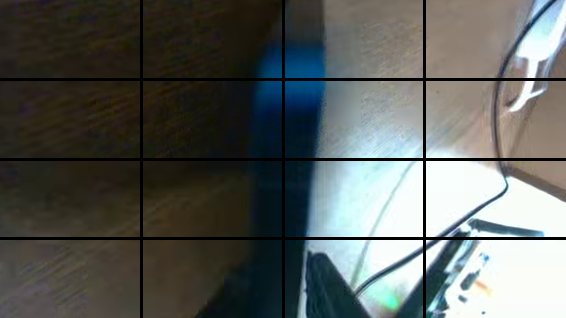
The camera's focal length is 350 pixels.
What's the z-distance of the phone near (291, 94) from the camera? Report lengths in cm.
5.0
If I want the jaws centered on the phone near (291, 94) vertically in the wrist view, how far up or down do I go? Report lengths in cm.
up by 5.7
